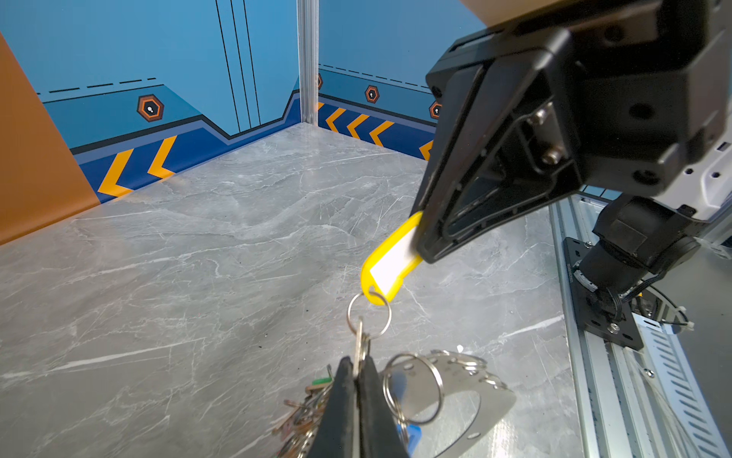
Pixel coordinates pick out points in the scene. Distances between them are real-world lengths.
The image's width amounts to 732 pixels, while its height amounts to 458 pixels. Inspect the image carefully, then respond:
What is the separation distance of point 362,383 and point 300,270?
0.301 meters

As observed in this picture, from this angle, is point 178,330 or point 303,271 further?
point 303,271

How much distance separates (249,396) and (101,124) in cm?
48.2

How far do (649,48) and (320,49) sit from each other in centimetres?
83.2

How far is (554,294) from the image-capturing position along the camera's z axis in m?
0.382

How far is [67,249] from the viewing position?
0.353 metres

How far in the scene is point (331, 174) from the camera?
58.4cm

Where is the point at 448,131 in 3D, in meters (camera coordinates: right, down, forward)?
(0.041, -0.039, 0.114)

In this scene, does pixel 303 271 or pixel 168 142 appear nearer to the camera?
pixel 303 271

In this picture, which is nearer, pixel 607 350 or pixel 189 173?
pixel 607 350

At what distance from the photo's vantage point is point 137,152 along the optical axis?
48.6 cm

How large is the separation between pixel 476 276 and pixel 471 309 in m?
0.063

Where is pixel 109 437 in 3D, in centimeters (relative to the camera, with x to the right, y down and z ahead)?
(-20.6, 16.7, 21.4)

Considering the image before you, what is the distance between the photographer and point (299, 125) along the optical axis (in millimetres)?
795

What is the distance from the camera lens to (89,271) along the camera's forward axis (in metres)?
0.331

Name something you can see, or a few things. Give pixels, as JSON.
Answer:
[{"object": "keys", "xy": [303, 410]}, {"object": "blue tag", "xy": [412, 434]}, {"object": "small split ring", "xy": [369, 315]}]

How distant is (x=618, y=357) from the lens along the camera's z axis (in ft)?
1.042

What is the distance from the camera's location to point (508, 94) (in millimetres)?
93
